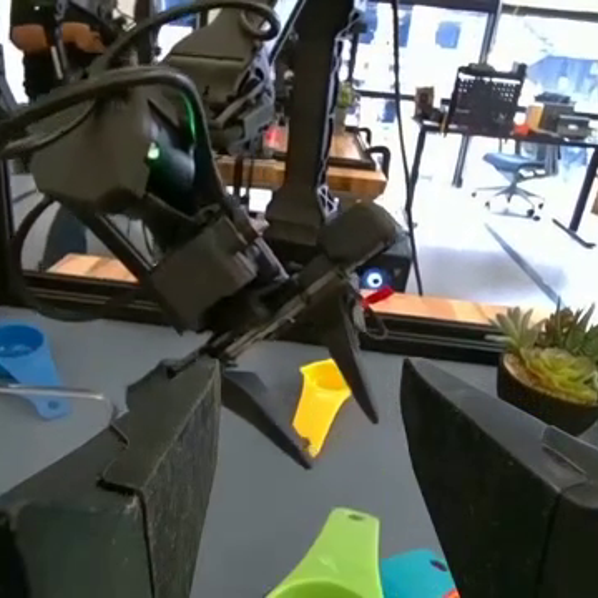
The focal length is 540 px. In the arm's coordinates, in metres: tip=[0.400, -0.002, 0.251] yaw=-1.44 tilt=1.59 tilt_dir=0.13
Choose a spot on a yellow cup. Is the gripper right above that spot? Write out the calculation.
Yellow cup: at (316, 399)
Where the gripper would land: below the picture
Offset right in the picture ≈ 0.052 m
Offset up in the picture ≈ 0.344 m
Picture right, in the arm's axes = (cos(yaw), sin(yaw)) = (cos(-1.44), sin(-1.44)) = (0.130, -0.991)
Picture up, in the arm's axes = (-sin(yaw), cos(yaw)) = (0.991, 0.130)
Move = offset right × picture right + offset up × picture up = 0.052 × (0.130, -0.991) + 0.344 × (0.991, 0.130) = (0.348, -0.007) m
Goal = tip + move = (0.400, -0.002) + (0.348, -0.007) = (0.748, -0.009) m
Length of the move = √(0.348² + (-0.007)²) = 0.348 m
Lined up (within 0.02 m)? 0.348 ≥ 0.02, so no
